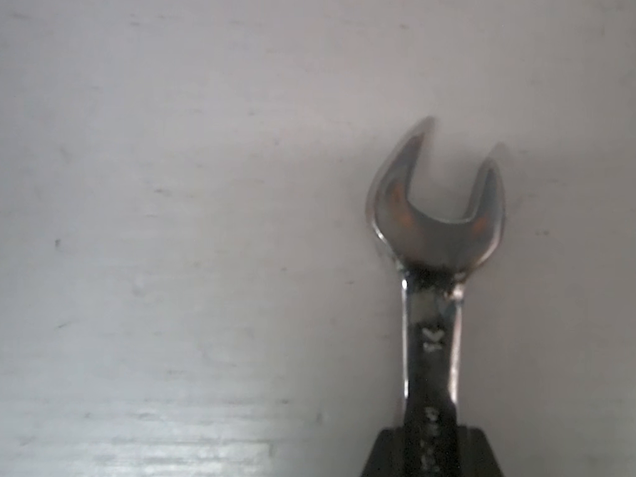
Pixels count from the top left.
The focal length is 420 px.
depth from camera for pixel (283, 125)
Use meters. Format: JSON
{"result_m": 0.090}
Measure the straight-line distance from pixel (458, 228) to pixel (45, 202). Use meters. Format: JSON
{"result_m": 0.081}
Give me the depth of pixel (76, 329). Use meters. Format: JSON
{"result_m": 0.100}
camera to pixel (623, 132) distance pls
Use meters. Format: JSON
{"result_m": 0.081}
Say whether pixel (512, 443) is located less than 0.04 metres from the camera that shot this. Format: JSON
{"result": false}
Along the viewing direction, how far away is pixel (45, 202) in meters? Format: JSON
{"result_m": 0.097}
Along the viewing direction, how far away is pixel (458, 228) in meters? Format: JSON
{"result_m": 0.083}
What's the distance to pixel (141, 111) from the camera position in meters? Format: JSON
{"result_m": 0.093}
